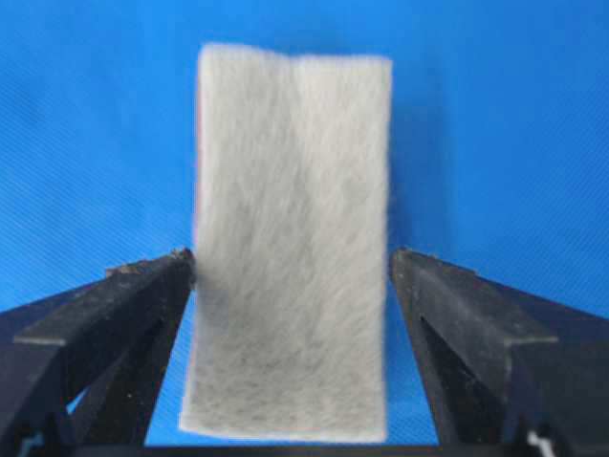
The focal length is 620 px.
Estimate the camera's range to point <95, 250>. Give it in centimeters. 20.7 centimeters
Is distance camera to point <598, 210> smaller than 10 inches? yes
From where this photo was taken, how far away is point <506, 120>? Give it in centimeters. 21.4 centimeters
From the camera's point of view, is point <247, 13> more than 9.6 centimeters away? yes
